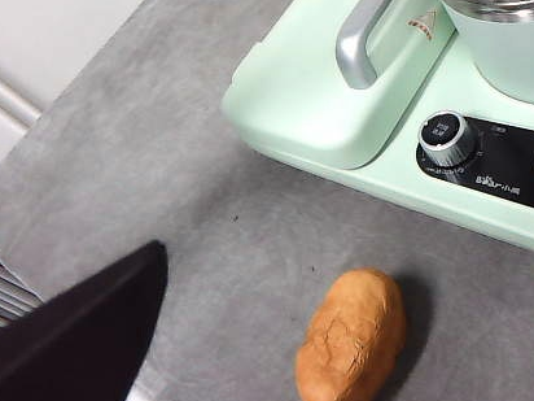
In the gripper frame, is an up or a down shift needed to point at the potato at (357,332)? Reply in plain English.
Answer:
In the gripper frame, the vertical direction toward the potato at (357,332) is down.
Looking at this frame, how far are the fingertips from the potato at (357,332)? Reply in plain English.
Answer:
The potato at (357,332) lies roughly 0.255 m from the fingertips.
